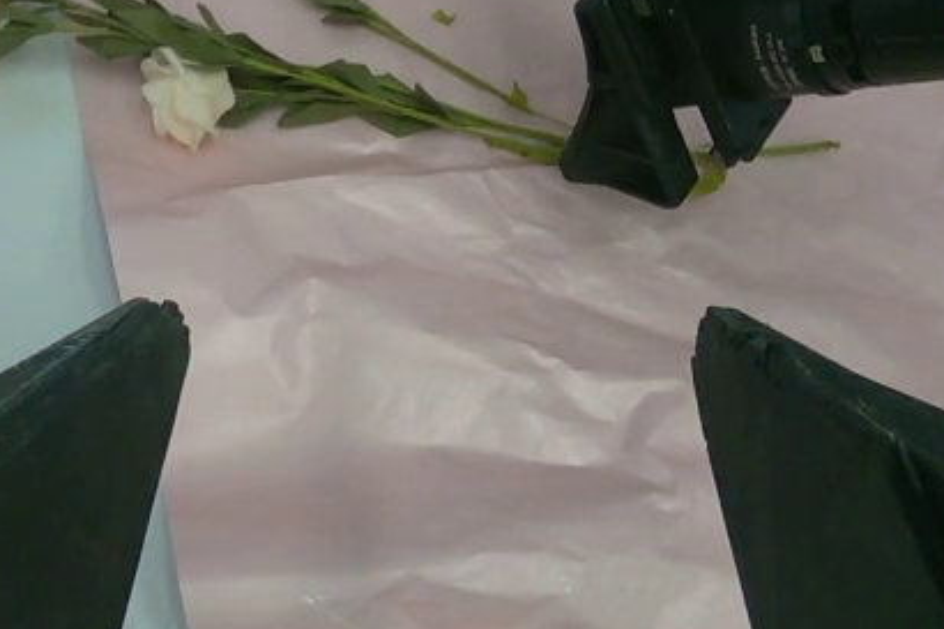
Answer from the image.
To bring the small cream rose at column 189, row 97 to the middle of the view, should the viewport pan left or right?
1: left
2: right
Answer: 1
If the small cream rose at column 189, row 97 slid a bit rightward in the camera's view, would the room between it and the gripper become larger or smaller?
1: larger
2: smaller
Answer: 2
